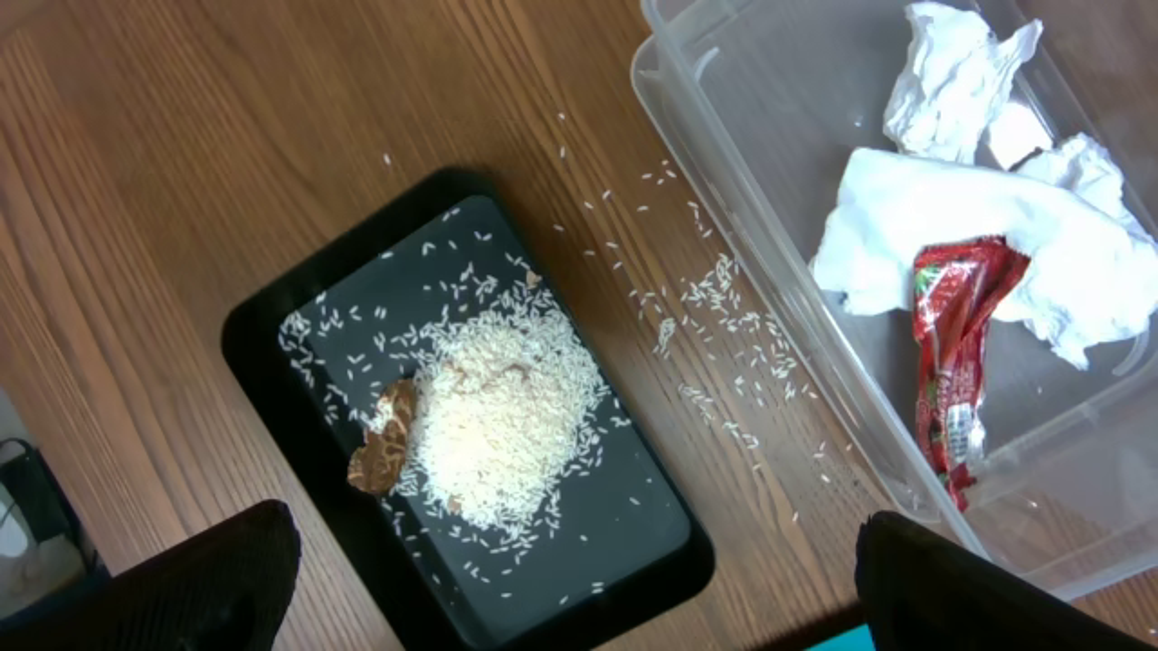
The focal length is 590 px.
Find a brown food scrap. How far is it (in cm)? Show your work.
Pixel: (386, 443)
Edges: (363, 490), (414, 386)
Span in the image = √((414 - 363)² + (490 - 386)²) = 116 px
True span ≈ 6.7 cm
Depth = focal length · true span / span in the image = 590 · 6.7 / 116 = 34.1 cm
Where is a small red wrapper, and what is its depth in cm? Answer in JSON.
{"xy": [956, 344], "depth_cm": 29.5}
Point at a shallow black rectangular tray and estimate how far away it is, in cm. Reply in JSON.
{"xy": [623, 525], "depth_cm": 35.9}
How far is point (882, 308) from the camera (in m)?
0.32
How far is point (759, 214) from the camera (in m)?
0.25
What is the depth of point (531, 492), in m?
0.36
